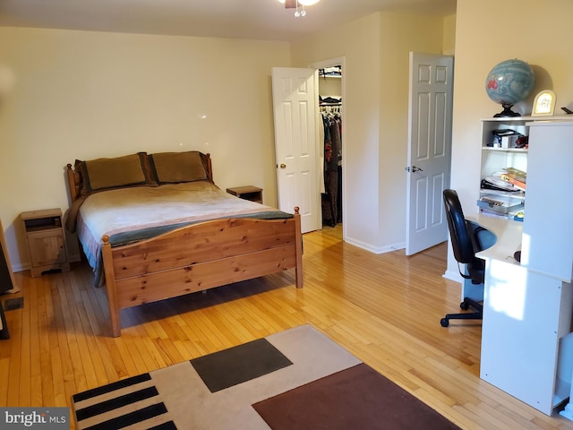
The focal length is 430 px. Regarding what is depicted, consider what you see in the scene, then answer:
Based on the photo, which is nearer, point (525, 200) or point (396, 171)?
point (525, 200)

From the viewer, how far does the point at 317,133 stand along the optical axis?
5.44 meters

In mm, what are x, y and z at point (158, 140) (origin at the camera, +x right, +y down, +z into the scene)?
(-1473, -857, 4945)

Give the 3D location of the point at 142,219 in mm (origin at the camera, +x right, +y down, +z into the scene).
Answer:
(-1125, 32, 3377)

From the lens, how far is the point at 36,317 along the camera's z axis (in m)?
3.37

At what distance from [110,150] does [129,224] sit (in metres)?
1.83

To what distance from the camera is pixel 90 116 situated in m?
4.56

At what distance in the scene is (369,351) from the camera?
2713mm

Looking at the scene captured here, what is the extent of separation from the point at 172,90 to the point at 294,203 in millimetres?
1949

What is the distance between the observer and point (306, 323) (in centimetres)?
311

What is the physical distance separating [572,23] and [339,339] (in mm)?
2501

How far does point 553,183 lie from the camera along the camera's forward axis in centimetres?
194

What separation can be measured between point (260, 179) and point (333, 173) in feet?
3.15

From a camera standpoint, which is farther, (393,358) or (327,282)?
(327,282)

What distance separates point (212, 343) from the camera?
2896mm

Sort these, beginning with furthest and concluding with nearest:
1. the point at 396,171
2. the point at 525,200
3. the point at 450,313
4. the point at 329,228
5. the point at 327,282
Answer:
1. the point at 329,228
2. the point at 396,171
3. the point at 327,282
4. the point at 450,313
5. the point at 525,200

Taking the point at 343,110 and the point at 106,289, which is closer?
the point at 106,289

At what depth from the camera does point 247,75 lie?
17.5ft

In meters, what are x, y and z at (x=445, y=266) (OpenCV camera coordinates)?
(1.53, 0.50, 4.15)

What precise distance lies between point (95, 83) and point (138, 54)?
57 cm

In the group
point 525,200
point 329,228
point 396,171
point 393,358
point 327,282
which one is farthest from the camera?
point 329,228

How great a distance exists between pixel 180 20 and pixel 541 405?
162 inches

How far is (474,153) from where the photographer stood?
3.48 meters
